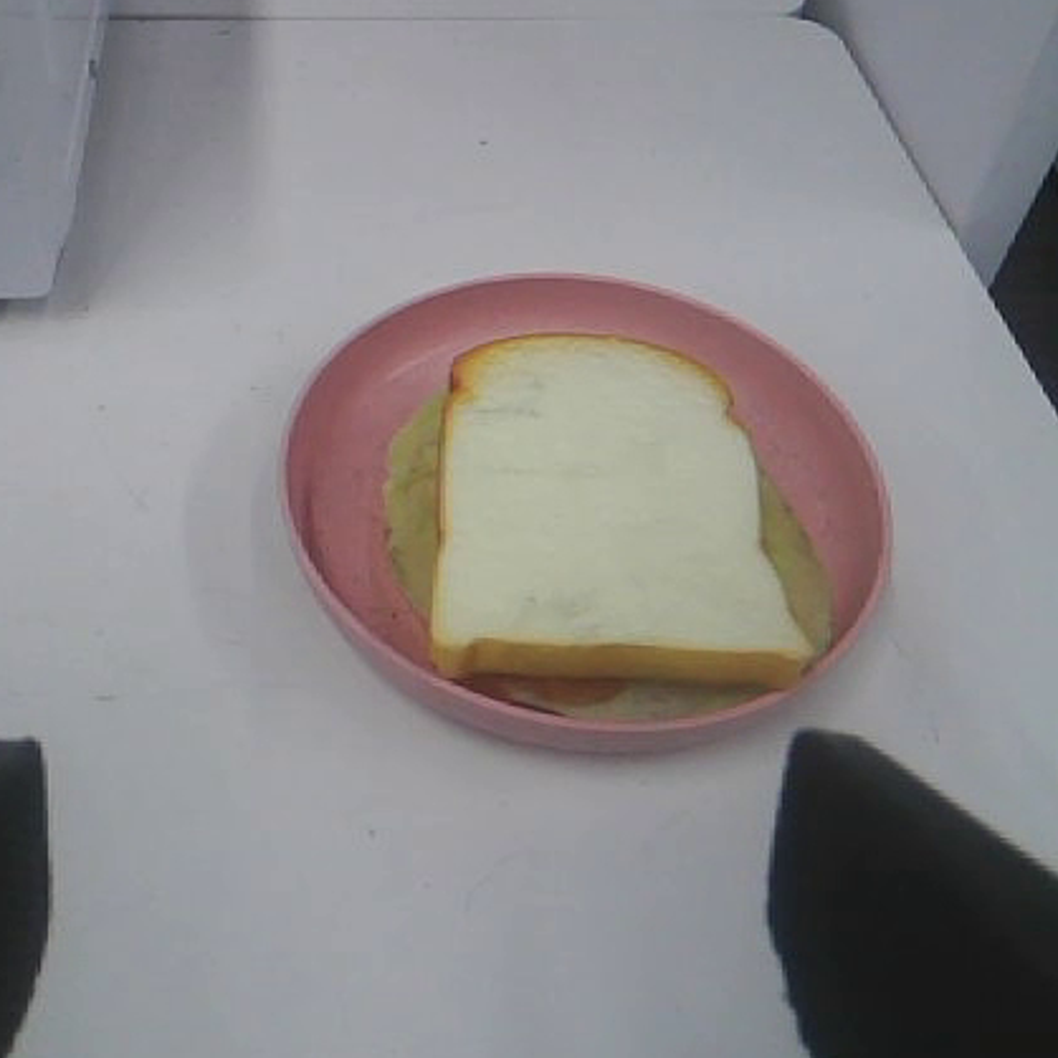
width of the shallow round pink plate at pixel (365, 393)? approximately 20.5 centimeters
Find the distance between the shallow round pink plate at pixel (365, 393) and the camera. approximately 48.1 centimeters
